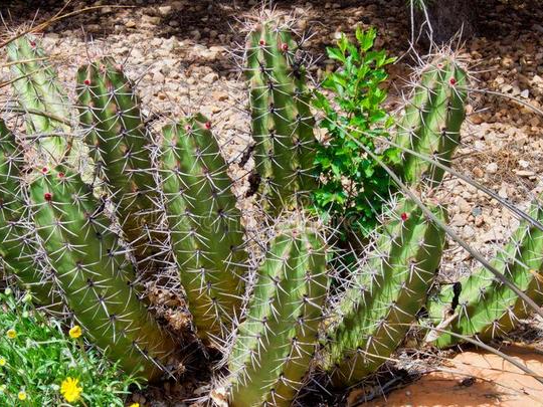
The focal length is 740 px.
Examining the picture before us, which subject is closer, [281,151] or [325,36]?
[281,151]

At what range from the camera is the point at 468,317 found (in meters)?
2.92

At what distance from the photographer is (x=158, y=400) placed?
3.00 meters

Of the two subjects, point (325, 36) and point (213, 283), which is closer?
point (213, 283)

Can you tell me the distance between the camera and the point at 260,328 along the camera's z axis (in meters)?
2.45

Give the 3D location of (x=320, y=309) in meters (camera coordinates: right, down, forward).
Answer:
(0.16, 0.34, 2.41)

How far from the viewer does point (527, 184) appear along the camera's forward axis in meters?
4.22

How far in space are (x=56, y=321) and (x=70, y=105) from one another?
843mm

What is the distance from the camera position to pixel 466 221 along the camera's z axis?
13.1ft

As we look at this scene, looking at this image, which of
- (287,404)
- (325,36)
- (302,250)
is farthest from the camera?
(325,36)

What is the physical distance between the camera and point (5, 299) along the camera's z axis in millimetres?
3081

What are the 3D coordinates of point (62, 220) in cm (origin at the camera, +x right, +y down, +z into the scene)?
(-69, 6, 243)

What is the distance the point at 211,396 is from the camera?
9.16ft

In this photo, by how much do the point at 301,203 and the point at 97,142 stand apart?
874 millimetres

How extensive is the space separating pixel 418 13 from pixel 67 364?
351 centimetres

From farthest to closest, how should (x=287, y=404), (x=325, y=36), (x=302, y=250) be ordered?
(x=325, y=36) → (x=287, y=404) → (x=302, y=250)

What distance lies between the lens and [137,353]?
9.24 ft

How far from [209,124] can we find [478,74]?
2.90 metres

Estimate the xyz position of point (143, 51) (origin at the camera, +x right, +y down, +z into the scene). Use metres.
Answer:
(-0.88, -1.04, 5.07)

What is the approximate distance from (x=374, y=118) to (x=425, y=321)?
0.82m

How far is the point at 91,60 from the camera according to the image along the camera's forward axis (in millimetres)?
2700

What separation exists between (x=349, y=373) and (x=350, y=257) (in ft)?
1.71

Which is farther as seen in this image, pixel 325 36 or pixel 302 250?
pixel 325 36
